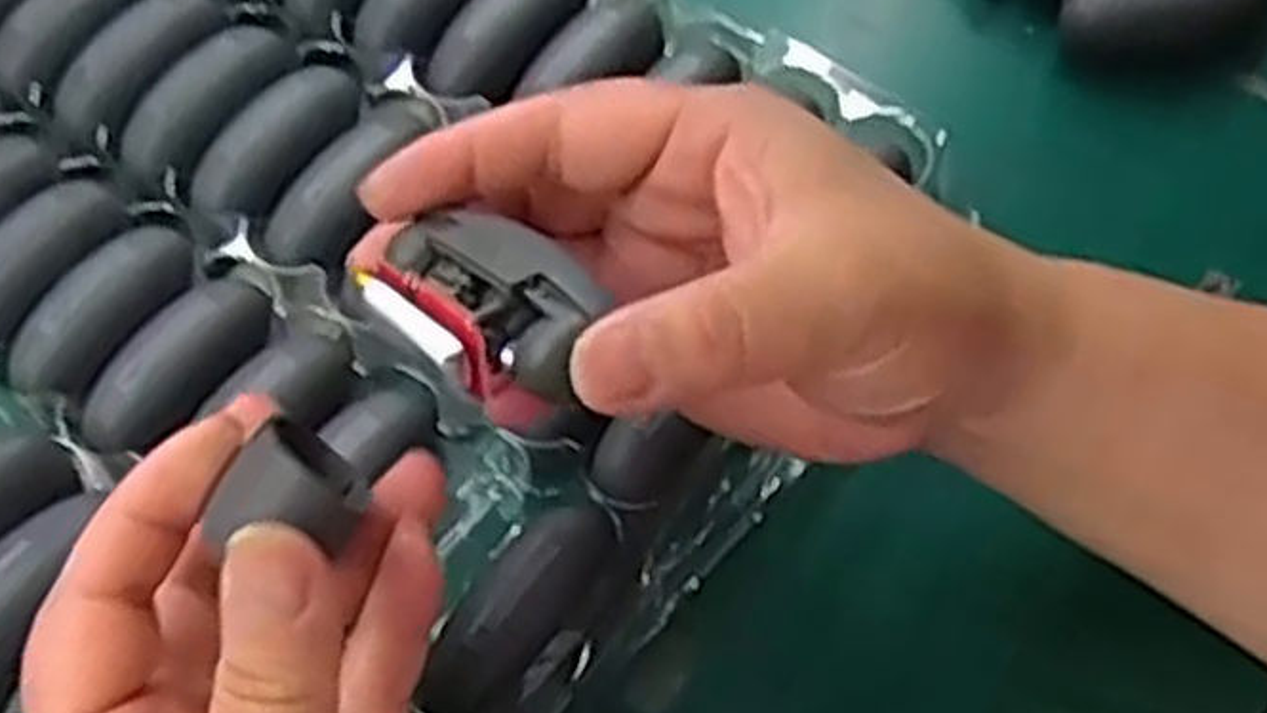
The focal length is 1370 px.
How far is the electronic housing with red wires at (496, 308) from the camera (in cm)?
28.3
